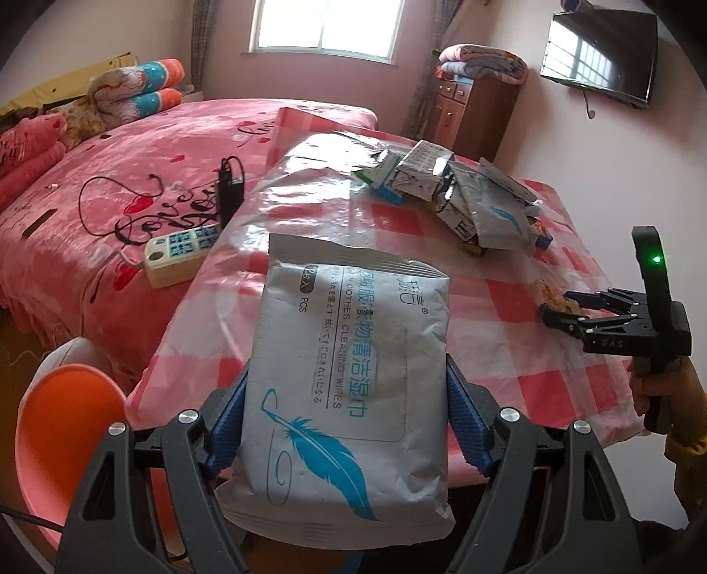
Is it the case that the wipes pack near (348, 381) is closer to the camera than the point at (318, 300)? yep
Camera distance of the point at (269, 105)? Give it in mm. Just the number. 1224
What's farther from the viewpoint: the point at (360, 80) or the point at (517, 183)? point at (360, 80)
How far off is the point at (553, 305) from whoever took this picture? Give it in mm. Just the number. 240
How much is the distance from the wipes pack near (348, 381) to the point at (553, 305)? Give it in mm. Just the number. 263
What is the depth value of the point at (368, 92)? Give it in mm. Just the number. 2103
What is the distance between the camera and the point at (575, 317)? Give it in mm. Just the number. 212
